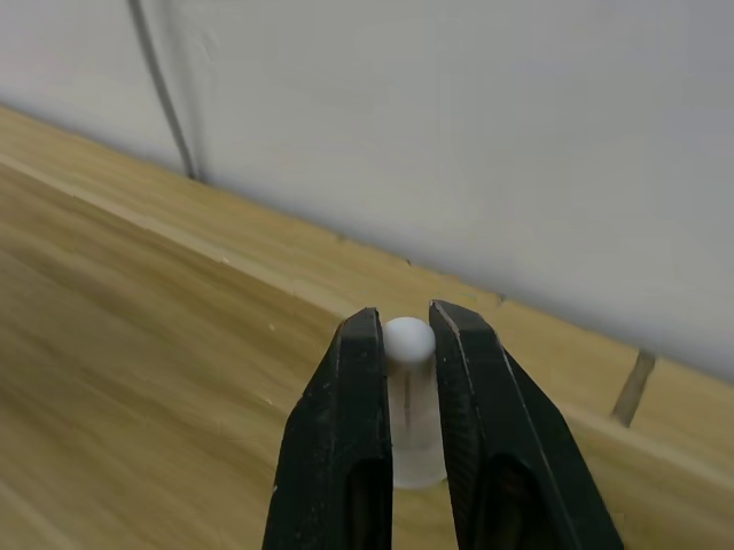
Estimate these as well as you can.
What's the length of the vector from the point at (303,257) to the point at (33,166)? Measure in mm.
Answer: 238
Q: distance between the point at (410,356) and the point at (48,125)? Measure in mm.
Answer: 431
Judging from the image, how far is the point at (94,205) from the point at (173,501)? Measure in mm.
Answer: 227
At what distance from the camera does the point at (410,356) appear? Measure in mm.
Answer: 90
